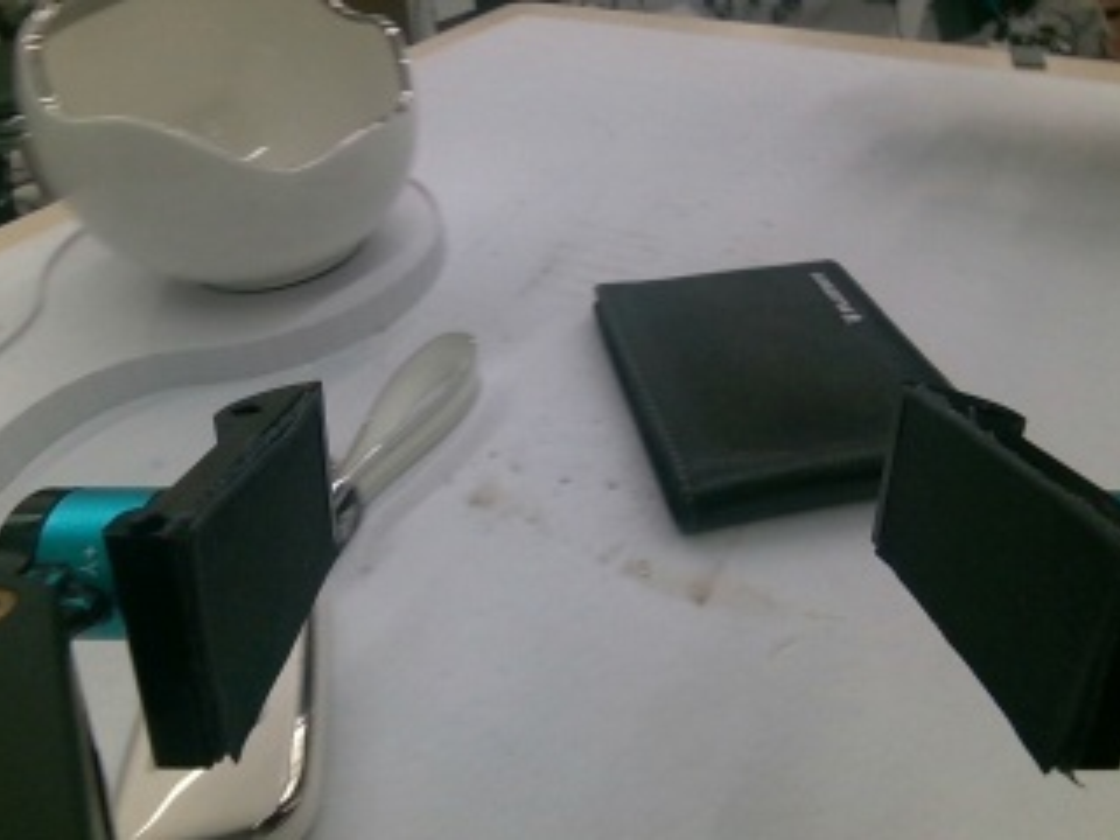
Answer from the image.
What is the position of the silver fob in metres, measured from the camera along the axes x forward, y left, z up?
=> (0.152, 0.053, -0.072)
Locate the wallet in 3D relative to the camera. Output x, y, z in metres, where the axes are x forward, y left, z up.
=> (0.236, -0.071, 0.012)
